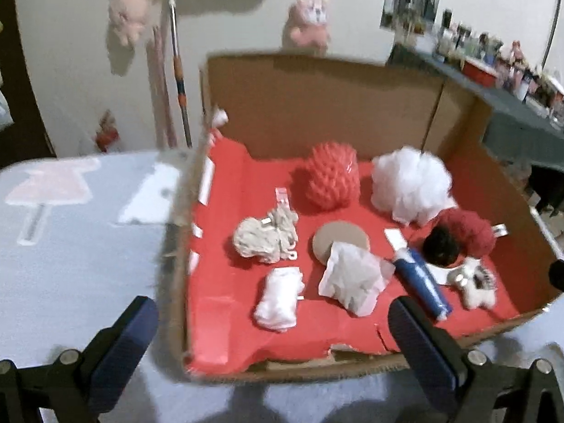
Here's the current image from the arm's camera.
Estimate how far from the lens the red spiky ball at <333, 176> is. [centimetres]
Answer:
26.4 cm
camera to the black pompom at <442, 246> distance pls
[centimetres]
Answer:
23.7 cm
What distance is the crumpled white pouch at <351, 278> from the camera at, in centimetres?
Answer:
21.5 cm
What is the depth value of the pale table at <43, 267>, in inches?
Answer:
8.5 in
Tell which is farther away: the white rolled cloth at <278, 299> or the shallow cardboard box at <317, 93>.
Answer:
the shallow cardboard box
